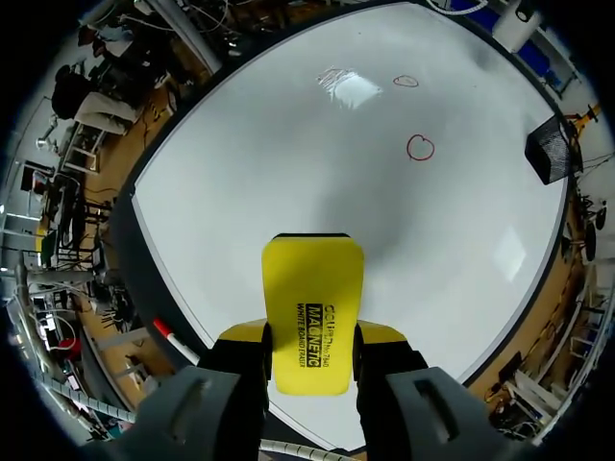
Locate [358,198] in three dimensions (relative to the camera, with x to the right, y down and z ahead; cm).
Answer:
(4.7, -3.8, 20.1)

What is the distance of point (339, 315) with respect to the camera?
0.092 metres

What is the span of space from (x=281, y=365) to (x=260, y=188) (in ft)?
0.593

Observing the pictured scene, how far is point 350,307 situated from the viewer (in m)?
0.092

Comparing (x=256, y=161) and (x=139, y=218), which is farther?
(x=139, y=218)

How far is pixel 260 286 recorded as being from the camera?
0.686ft

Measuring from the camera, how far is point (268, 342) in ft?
0.290

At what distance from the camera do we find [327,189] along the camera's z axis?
0.678 ft

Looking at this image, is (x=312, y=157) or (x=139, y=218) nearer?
(x=312, y=157)

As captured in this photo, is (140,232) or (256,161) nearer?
(256,161)

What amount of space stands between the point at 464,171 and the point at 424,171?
0.059m

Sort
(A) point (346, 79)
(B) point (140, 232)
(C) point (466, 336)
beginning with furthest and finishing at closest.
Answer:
(B) point (140, 232), (A) point (346, 79), (C) point (466, 336)

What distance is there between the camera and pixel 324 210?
20.5 centimetres

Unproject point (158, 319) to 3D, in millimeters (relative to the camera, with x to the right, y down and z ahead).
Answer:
(-249, 136, 235)

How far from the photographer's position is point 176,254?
23.3 cm

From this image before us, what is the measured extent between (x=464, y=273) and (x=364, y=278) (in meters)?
0.117

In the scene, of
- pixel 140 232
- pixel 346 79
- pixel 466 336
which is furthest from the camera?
pixel 140 232

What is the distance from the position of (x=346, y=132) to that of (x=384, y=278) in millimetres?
165

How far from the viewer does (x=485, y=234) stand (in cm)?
17.2

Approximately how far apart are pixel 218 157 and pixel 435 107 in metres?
0.300

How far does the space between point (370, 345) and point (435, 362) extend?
181 millimetres

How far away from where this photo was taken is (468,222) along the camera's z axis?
17.8cm

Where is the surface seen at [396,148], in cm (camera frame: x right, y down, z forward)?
(9.4, -9.7, 19.8)
